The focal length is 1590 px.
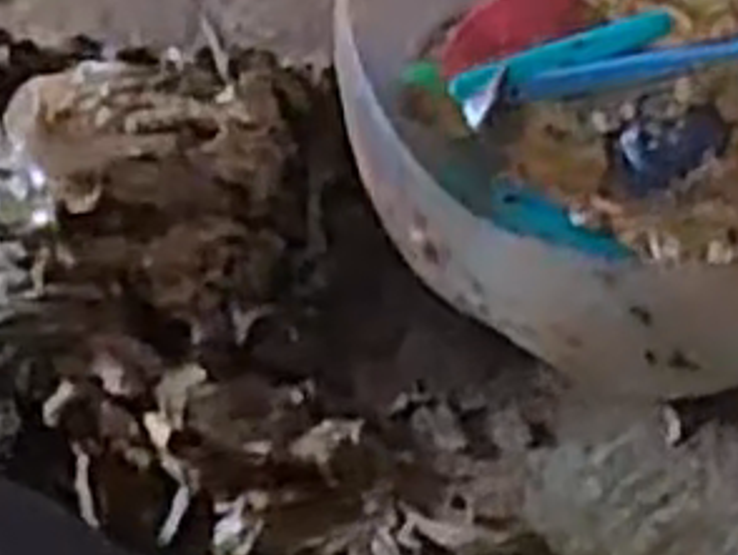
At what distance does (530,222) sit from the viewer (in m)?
0.613

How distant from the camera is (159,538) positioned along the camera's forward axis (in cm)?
59.1

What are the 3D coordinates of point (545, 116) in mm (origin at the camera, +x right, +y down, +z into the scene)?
(72, -66, 643)

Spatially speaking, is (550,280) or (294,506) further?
(294,506)

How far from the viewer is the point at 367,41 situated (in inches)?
24.94

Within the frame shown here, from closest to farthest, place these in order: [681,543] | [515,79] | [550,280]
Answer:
[550,280]
[681,543]
[515,79]

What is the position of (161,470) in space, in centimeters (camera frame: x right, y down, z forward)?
(-7.6, 7.1, 59.9)

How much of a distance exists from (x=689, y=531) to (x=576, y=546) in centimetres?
4.2

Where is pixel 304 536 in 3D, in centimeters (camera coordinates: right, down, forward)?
(-2.3, 9.5, 59.3)

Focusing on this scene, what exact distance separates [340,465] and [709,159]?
19.1 cm

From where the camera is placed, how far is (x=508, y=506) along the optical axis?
1.946 feet

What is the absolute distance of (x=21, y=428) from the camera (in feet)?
1.991

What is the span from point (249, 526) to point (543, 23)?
0.786 ft

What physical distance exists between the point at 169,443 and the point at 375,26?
182mm

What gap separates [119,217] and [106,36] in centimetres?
14.2

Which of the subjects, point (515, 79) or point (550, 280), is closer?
point (550, 280)

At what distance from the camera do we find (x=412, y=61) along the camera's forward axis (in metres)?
0.654

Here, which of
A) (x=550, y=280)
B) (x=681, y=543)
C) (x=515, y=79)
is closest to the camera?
(x=550, y=280)

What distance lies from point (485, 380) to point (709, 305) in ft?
0.450

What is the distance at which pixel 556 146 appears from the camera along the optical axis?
63.7 cm

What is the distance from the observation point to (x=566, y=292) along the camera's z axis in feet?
1.675

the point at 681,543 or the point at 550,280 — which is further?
the point at 681,543

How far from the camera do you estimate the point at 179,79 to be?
0.626 meters
